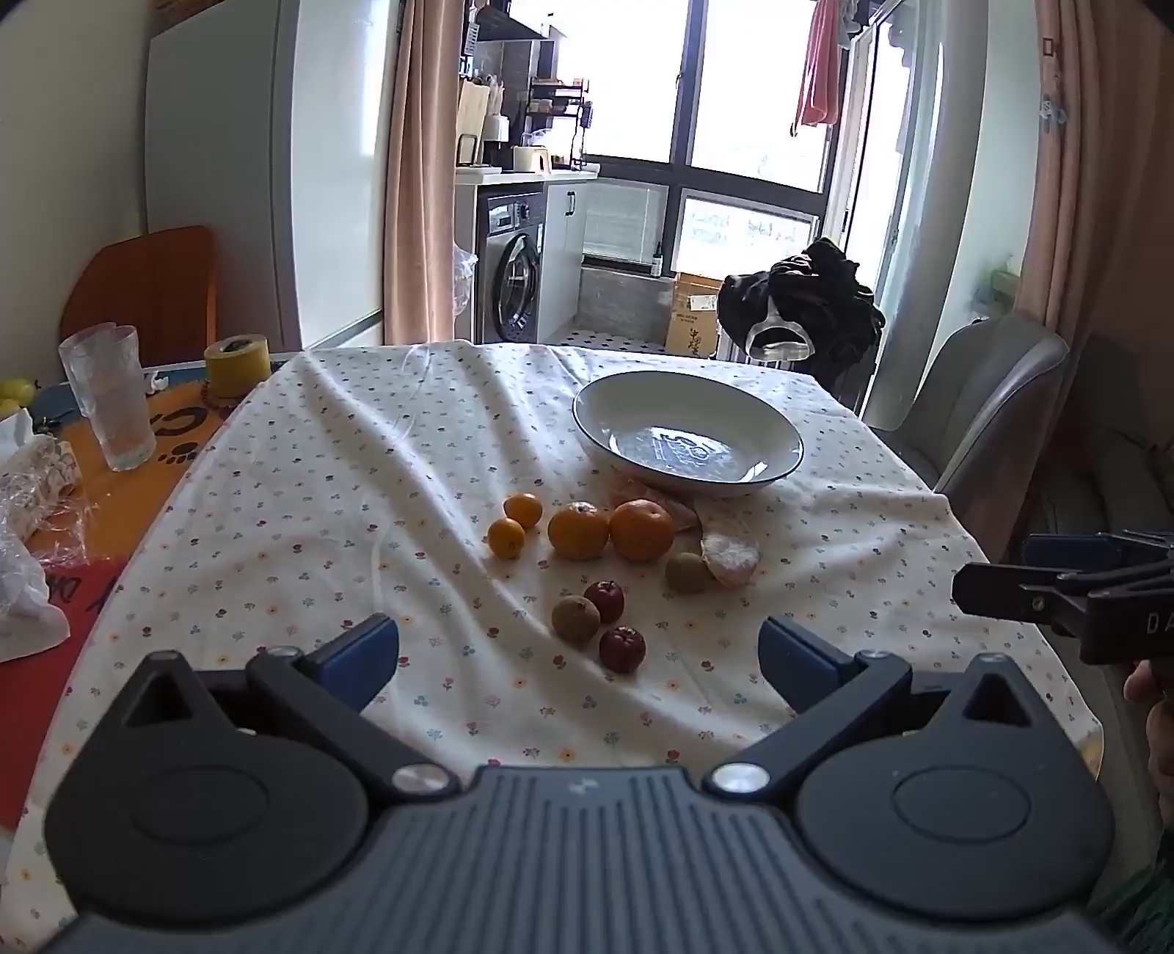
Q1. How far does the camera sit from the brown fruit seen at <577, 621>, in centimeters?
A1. Approximately 29.6 cm

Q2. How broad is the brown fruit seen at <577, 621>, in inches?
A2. Approximately 1.1 in

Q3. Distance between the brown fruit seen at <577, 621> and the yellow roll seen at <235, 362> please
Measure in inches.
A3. Approximately 19.1 in

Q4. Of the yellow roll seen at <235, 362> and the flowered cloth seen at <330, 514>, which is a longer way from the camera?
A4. The yellow roll

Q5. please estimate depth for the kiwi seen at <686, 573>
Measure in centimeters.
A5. Approximately 34.0 cm

